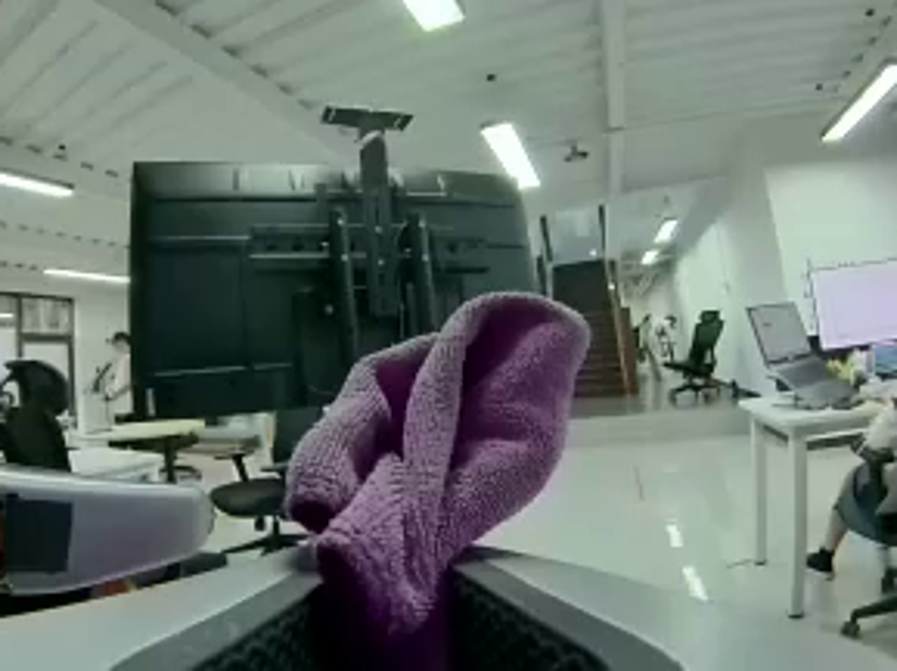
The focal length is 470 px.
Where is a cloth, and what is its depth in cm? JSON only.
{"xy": [420, 514], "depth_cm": 9.4}
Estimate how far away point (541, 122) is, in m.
3.530
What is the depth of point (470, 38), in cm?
249.3
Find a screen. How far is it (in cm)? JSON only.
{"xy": [324, 265], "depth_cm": 116.7}
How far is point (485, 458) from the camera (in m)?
0.107
